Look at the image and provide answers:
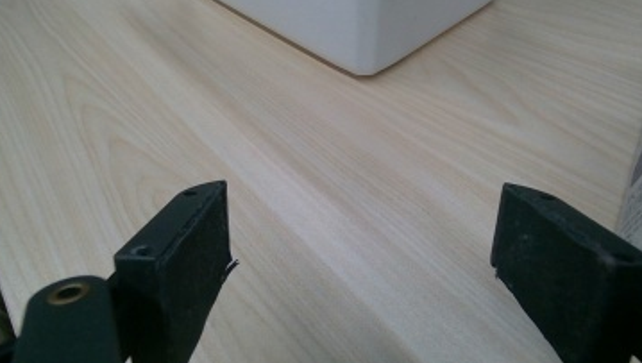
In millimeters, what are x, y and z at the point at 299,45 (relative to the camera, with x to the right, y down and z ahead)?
(-14, -91, 260)

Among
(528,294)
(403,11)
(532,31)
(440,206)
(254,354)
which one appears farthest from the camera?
(532,31)

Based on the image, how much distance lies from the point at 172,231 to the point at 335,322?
90 millimetres

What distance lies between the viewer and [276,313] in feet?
0.49

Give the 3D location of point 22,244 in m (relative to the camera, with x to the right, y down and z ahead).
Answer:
(-0.134, 0.028, 0.175)

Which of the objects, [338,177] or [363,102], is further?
[363,102]

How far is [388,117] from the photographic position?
217 mm

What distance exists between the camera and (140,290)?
2.61 inches

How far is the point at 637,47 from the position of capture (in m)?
0.25

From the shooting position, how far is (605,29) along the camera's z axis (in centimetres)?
26.3

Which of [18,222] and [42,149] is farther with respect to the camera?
[42,149]

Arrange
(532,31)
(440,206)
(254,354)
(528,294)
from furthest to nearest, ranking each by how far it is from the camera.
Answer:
(532,31), (440,206), (254,354), (528,294)

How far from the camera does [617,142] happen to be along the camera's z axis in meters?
0.20

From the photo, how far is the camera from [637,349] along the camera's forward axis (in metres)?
0.07

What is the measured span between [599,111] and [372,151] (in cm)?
12.9

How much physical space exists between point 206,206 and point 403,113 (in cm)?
15.7

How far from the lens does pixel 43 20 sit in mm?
312

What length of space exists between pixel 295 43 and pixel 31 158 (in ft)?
0.57

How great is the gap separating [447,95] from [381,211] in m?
0.09

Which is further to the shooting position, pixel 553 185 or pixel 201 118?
pixel 201 118

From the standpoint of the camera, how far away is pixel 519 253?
0.09m

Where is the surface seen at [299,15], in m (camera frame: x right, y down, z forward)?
(-0.013, -0.103, 0.238)

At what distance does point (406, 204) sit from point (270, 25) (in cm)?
16.8
